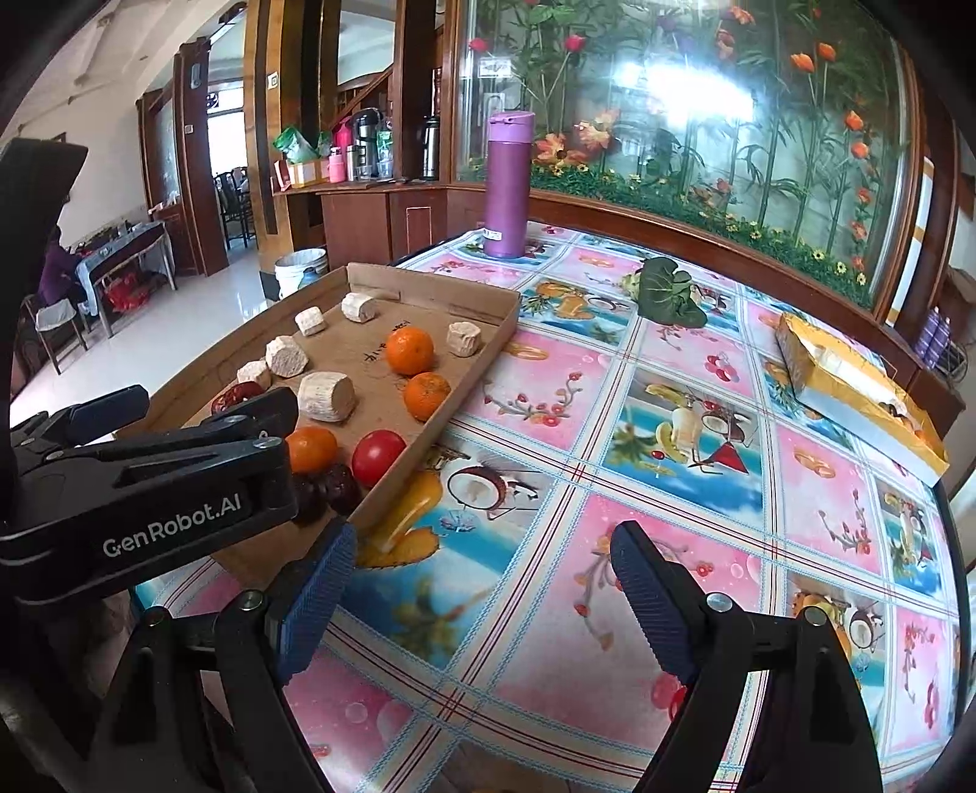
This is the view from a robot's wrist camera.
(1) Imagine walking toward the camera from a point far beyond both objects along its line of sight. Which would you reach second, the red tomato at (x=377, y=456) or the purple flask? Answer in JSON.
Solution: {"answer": "the red tomato"}
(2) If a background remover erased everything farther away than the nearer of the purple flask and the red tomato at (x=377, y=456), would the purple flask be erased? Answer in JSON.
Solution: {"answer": "yes"}
